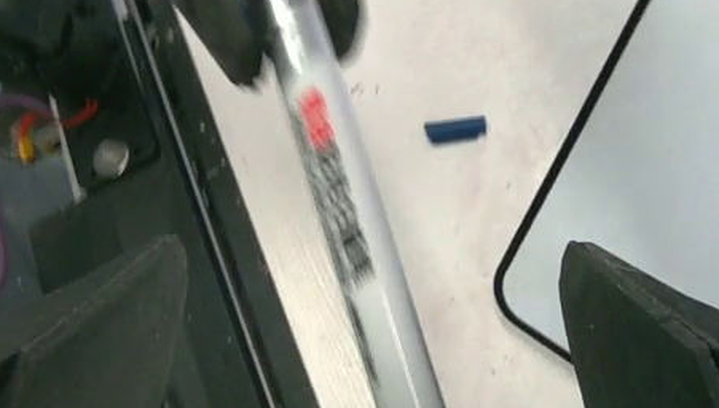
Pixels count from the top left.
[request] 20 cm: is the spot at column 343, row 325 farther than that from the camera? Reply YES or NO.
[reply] YES
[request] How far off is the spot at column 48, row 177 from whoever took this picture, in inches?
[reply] 22 in
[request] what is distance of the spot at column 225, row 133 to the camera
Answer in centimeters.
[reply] 53 cm
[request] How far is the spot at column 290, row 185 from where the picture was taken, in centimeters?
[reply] 50 cm
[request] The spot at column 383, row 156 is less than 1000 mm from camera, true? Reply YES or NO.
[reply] YES
